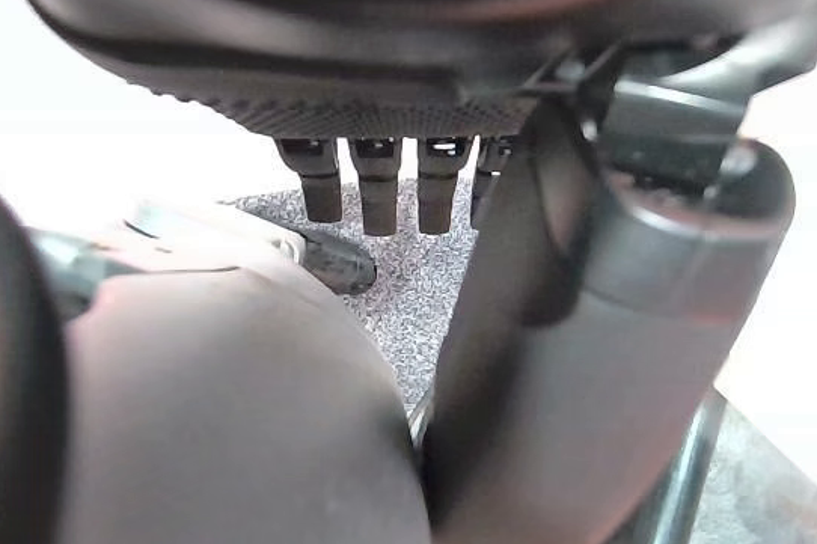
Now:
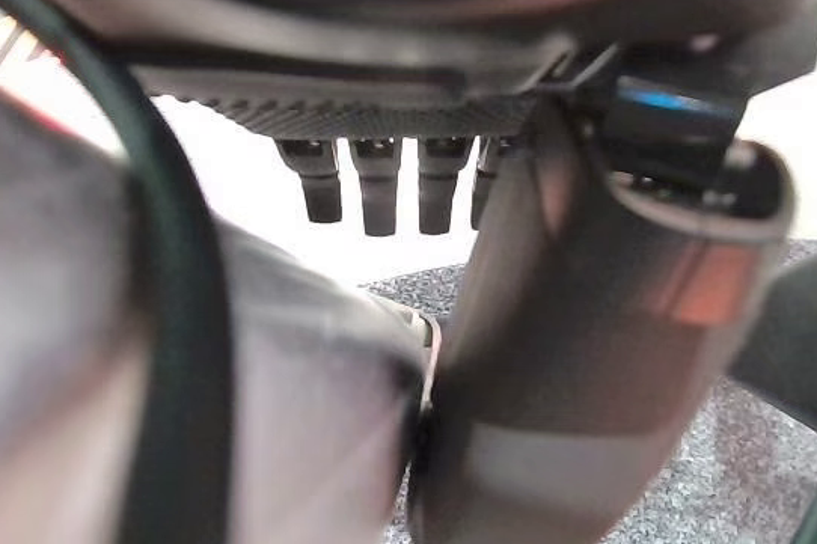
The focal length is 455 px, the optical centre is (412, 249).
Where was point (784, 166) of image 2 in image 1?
on the gripper
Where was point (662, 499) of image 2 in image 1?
hidden
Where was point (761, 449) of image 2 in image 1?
hidden
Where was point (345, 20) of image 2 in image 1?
on the gripper
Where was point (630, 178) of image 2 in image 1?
on the gripper
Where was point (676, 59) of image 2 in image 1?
on the gripper
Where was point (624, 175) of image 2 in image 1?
on the gripper
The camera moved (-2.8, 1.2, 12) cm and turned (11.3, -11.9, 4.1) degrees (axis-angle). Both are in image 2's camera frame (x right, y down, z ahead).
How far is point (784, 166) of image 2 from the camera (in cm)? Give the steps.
In image 1: it moves with the camera, so can't triangulate
Estimated depth ≈ 6.7 cm
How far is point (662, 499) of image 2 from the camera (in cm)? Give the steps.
In image 1: hidden, so can't triangulate
Estimated depth ≈ 47.6 cm
